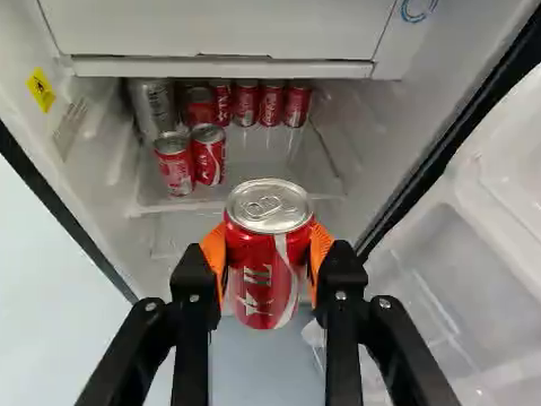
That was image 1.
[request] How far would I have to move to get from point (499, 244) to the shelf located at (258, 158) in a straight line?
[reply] 56.3 cm
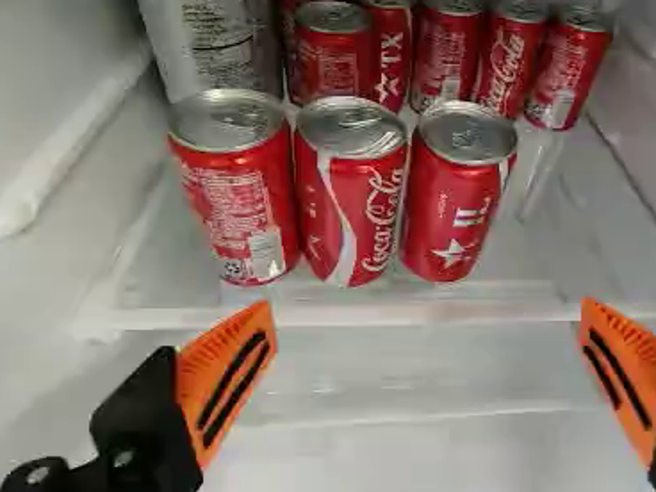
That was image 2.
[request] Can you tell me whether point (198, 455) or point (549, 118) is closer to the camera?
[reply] Point (198, 455)
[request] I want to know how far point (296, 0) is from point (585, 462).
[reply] 52.0 cm
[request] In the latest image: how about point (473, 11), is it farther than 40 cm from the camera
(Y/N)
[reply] N
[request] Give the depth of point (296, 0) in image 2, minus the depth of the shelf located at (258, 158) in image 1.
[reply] -39.1 cm
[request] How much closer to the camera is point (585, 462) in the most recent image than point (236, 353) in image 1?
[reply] 27.6 cm
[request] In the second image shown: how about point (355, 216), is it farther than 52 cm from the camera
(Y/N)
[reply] N
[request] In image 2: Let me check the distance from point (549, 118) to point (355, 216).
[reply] 26.8 cm
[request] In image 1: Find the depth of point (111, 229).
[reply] 38.7 cm
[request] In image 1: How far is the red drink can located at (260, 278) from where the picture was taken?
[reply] 16.1 cm
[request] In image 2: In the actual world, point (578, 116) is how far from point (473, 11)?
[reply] 15.0 cm
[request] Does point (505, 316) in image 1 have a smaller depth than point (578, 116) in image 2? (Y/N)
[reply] Y
